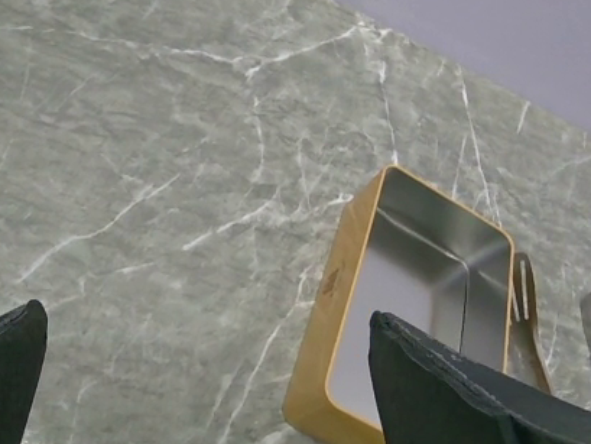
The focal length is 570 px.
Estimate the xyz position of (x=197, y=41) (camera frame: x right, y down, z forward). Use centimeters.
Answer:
(-8.0, -14.6, 46.1)

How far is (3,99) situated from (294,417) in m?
0.271

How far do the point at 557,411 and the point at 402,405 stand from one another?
1.59 inches

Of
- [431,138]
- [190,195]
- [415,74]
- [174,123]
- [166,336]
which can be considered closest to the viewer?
[166,336]

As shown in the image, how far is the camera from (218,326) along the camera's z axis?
342 millimetres

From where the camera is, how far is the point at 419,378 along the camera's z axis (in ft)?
0.370

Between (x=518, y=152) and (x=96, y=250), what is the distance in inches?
17.19

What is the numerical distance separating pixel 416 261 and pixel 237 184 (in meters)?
0.152

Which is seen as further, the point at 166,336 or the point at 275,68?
the point at 275,68

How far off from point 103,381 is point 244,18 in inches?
13.52

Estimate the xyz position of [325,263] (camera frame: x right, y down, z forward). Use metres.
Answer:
(0.021, 0.030, 0.406)

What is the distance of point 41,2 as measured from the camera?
0.406 m

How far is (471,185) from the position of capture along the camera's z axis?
20.87 inches

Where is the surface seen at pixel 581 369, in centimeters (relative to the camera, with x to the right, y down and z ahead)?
(22.8, 11.9, 47.5)

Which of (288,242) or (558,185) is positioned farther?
(558,185)

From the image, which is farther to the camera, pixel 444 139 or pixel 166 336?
pixel 444 139

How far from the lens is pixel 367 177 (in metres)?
0.472

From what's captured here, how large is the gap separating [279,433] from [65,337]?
135mm

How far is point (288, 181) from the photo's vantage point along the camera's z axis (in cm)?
43.0

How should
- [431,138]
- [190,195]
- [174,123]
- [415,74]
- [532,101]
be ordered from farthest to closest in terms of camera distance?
1. [532,101]
2. [415,74]
3. [431,138]
4. [174,123]
5. [190,195]

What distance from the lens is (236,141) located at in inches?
16.77

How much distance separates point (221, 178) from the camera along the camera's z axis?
0.401 metres

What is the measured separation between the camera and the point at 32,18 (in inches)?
15.53
